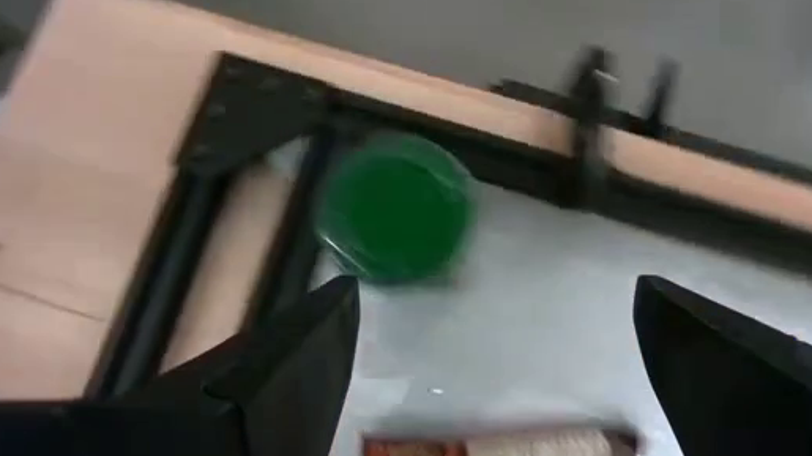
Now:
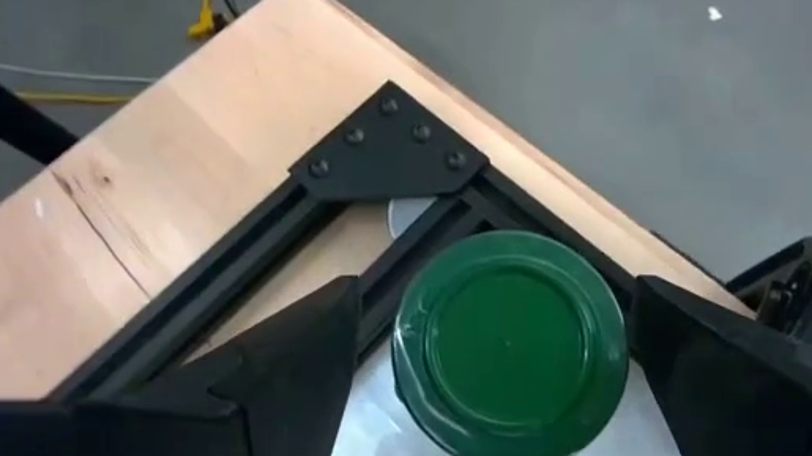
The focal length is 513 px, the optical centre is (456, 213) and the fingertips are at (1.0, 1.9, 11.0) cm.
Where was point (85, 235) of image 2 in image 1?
[9, 302]
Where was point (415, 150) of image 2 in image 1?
[270, 102]
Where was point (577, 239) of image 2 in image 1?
[432, 120]
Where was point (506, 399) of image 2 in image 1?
[415, 241]
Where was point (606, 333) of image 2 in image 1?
[457, 185]
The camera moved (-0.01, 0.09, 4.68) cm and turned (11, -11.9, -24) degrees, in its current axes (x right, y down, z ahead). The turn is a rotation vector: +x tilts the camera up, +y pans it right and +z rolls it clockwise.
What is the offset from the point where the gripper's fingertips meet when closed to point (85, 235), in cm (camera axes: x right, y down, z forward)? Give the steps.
In image 1: (9, 302)
Lens distortion: small
Without the rotation = (9, 302) rotated by (-11, 11.9, 24) degrees = (146, 235)
Disparity in x = 146 - 85 = 61 px
Pixels from centre = 146 - 456 = -310 px
Depth = (focal length · move right - pixels from centre · move ahead) / disparity = (513 · (-0.01) - (-310) · 4.68) / 61 = (-5.13 - (-1450.8)) / 61 = 1445.67 / 61 = 23.7 cm
Right of the camera ≈ -17.4 cm
Down from the camera ≈ 1.1 cm
From the fingertips = (right, down, depth) - fingertips = (-17.4, 1.1, 23.7) - (1.0, 1.9, 11.0) = (-18.4, -0.8, 12.7) cm
Between the fingers? no
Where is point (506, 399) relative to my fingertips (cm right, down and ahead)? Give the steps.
In image 1: (415, 241)
Lens distortion: small
Without the rotation = (415, 241) rotated by (-11, 11.9, 24) degrees = (490, 342)
Disparity in y = 342 - 399 = -57 px
Pixels from centre = 342 - 213 = 129 px
Depth = (focal length · move down - pixels from centre · move ahead) / disparity = (513 · 0.09 - 129 · 4.68) / (-57) = (46.17 - 603.72) / (-57) = -557.55 / (-57) = 9.8 cm
Right of the camera = (x - centre x) · depth / focal length = (506 - 456) · 9.8 / 513 = 1.0 cm
Down from the camera = (y - centre y) · depth / focal length = (399 - 213) · 9.8 / 513 = 3.6 cm
From the fingertips = (right, down, depth) - fingertips = (1.0, 3.6, 9.8) - (1.0, 1.9, 11.0) = (0.0, 1.7, -1.2) cm
Between the fingers? maybe
